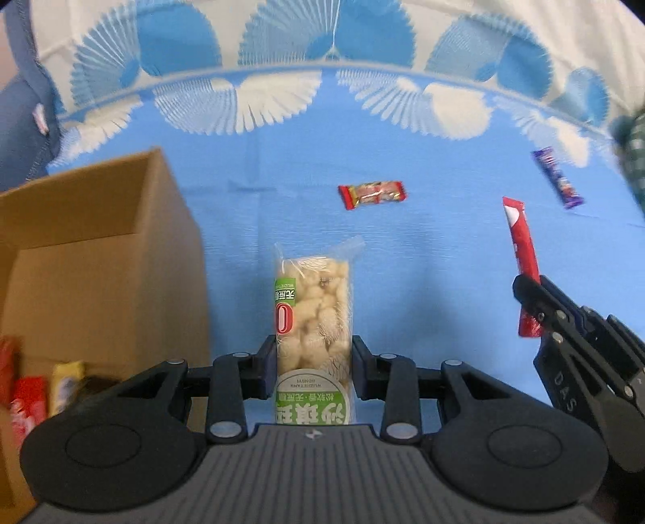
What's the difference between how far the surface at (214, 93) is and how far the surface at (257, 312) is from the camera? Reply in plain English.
The extra depth of the surface at (214, 93) over the surface at (257, 312) is 120 mm.
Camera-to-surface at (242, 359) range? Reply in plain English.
The camera is separated from the surface at (242, 359) by 100 mm.
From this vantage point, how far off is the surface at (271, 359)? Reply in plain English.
Relative to the camera, the surface at (271, 359) sits at a depth of 120 mm.
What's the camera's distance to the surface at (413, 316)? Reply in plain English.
From the look of it, the surface at (413, 316) is 266 mm from the camera.
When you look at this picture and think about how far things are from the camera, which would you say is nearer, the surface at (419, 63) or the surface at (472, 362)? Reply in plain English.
From the camera's viewpoint, the closer of the surface at (419, 63) and the surface at (472, 362) is the surface at (472, 362).
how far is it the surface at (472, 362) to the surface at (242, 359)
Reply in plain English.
The actual distance between the surface at (472, 362) and the surface at (242, 359) is close to 235 mm.
